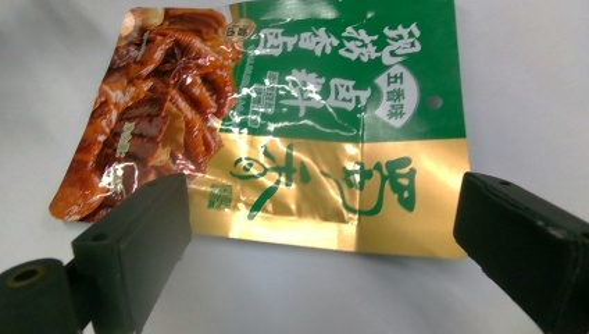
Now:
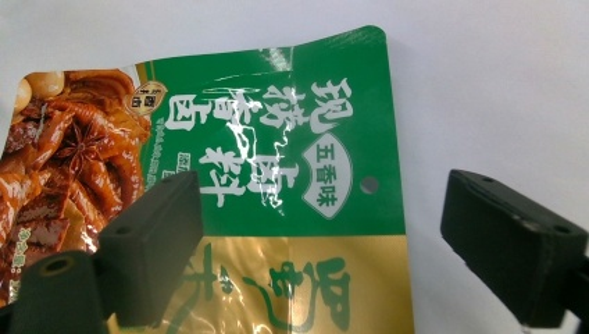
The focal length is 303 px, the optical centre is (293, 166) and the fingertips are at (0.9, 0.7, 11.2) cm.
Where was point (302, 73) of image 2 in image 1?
[375, 19]
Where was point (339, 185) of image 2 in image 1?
[407, 103]
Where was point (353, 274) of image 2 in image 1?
[419, 169]
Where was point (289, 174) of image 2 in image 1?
[362, 95]
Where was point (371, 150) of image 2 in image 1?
[436, 77]
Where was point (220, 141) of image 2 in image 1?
[304, 65]
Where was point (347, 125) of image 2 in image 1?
[416, 58]
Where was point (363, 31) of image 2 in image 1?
out of view
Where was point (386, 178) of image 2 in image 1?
[449, 97]
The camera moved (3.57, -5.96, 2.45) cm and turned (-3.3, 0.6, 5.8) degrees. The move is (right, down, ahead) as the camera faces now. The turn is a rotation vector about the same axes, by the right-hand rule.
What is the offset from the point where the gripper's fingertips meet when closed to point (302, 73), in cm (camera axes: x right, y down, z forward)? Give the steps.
Match in image 1: (375, 19)
Lens distortion: small
Corrected for the turn = (375, 19) rotated by (3.3, -0.6, -5.8) degrees = (358, -10)
Parallax in y = -10 - 73 = -83 px
Pixels from centre = -10 - 166 = -176 px
Depth = (focal length * move down - pixels from centre * move ahead) / parallax = (303 * (-5.96) - (-176) * 2.45) / (-83) = (-1805.88 - (-431.2)) / (-83) = -1374.68 / (-83) = 16.6 cm
Right of the camera = (x - centre x) * depth / focal length = (302 - 293) * 16.6 / 303 = 0.5 cm
Down from the camera = (y - centre y) * depth / focal length = (73 - 166) * 16.6 / 303 = -5.1 cm
From the fingertips = (right, down, depth) - fingertips = (0.5, -5.1, 16.6) - (0.9, 0.7, 11.2) = (-0.4, -5.8, 5.4) cm
Between the fingers? no
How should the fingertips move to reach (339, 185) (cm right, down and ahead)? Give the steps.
Match in image 1: (407, 103)
Lens distortion: small
Corrected for the turn = (407, 103) rotated by (3.3, -0.6, -5.8) degrees = (397, 74)
Parallax in y = 74 - 185 = -111 px
Pixels from centre = 74 - 166 = -92 px
Depth = (focal length * move down - pixels from centre * move ahead) / parallax = (303 * (-5.96) - (-92) * 2.45) / (-111) = (-1805.88 - (-225.4)) / (-111) = -1580.48 / (-111) = 14.2 cm
Right of the camera = (x - centre x) * depth / focal length = (339 - 293) * 14.2 / 303 = 2.2 cm
Down from the camera = (y - centre y) * depth / focal length = (185 - 166) * 14.2 / 303 = 0.9 cm
From the fingertips = (right, down, depth) - fingertips = (2.2, 0.9, 14.2) - (0.9, 0.7, 11.2) = (1.3, 0.2, 3.0) cm
Between the fingers? no
